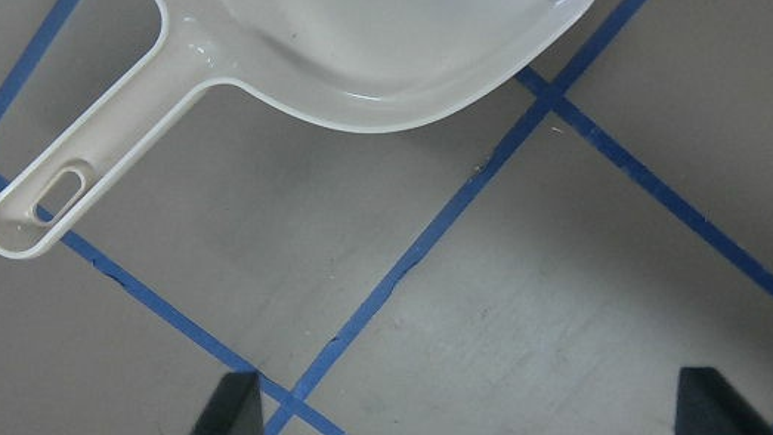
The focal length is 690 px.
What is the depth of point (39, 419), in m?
0.427
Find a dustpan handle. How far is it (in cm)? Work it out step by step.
Pixel: (135, 113)
Opposite edges: (75, 120), (124, 171)
Apparent span = √((124 − 75)² + (171 − 120)²) = 71 px
Actual span ≈ 3.2 cm
Depth = focal length × actual span ÷ apparent span = 690 × 3.2 ÷ 71 = 31.1 cm
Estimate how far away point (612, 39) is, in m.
0.368
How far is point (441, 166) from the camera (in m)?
0.385
